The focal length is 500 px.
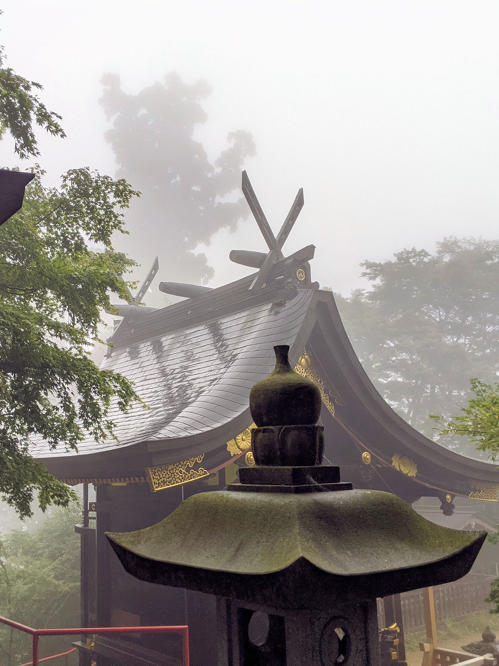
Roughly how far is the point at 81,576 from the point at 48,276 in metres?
4.86

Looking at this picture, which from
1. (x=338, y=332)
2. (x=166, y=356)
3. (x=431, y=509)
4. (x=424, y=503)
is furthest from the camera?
(x=424, y=503)

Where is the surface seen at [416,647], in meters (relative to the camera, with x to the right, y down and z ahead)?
(3.04, 5.72, 9.18)

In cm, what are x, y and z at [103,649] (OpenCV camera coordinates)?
(-184, 398, 634)

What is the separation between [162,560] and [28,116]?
3762mm

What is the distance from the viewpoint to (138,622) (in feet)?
19.9

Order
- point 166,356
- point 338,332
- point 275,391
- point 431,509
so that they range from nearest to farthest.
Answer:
point 275,391
point 338,332
point 166,356
point 431,509

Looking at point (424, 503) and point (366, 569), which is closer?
point (366, 569)

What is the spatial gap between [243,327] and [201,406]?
187 cm

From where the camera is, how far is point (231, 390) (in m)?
5.43

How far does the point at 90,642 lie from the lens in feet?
21.7

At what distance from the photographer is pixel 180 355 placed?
7.55 metres

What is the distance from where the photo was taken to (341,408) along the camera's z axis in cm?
627

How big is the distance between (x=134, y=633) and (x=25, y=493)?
3463mm

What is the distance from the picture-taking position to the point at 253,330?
654 centimetres

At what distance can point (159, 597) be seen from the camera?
19.4 ft

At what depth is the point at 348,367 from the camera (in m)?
6.09

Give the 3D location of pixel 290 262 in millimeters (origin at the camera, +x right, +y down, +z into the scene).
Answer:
(530, -921, 6559)

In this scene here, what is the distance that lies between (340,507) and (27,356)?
302 centimetres

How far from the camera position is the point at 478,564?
13.9 metres

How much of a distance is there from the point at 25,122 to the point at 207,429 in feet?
10.1

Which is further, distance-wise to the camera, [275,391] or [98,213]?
[98,213]

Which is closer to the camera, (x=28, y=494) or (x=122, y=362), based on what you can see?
(x=28, y=494)
